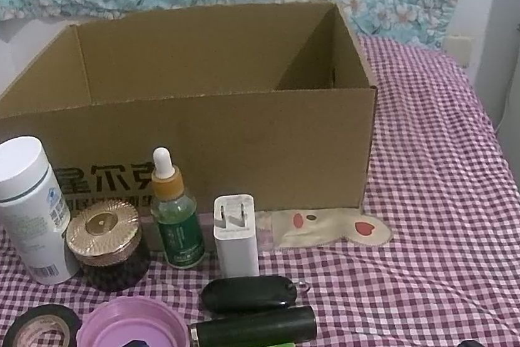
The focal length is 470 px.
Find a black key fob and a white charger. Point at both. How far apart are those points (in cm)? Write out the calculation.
Black key fob: at (249, 294), depth ≈ 30.8 cm
White charger: at (236, 235), depth ≈ 30.1 cm
Gap in the image plane ≈ 4.0 cm
Depth gap = 30.8 − 30.1 = 0.7 cm
Straight-line distance = √(gap in the image plane² + depth gap²) = √(4.0² + 0.7²) = 4.1 cm
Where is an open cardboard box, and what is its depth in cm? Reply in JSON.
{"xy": [208, 133], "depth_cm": 32.5}
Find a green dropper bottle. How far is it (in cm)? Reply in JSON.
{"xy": [176, 217], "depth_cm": 30.5}
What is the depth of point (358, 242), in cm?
35.9
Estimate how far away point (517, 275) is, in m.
0.335
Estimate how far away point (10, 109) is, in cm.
33.5
